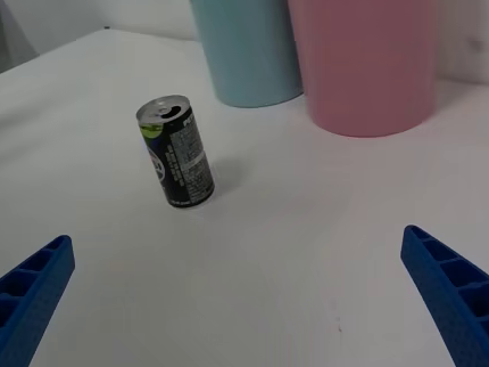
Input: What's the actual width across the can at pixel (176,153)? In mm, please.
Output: Around 49 millimetres
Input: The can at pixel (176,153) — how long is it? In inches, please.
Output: Around 4 inches
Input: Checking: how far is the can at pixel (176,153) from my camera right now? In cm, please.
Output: Around 42 centimetres
